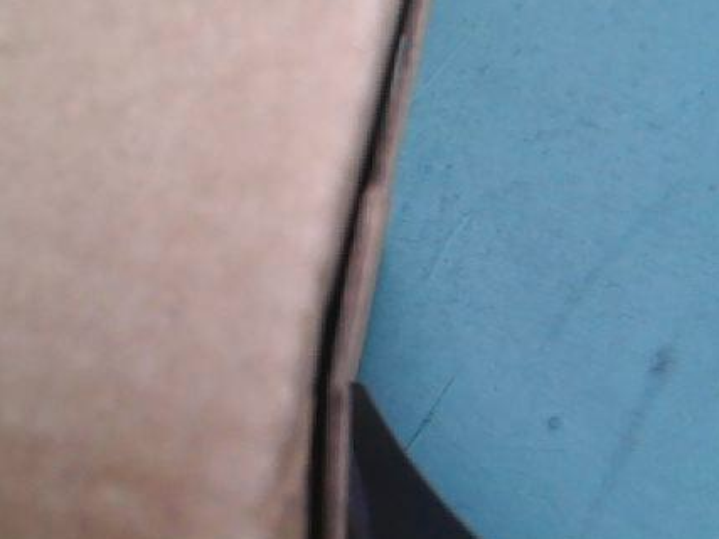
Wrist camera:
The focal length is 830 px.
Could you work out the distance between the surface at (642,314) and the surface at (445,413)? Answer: 6.8 cm
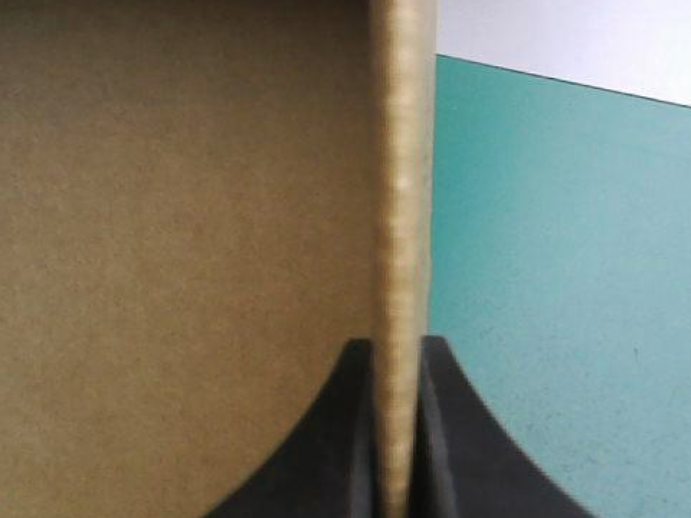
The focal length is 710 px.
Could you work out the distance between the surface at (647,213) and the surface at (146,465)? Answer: 41.0 cm
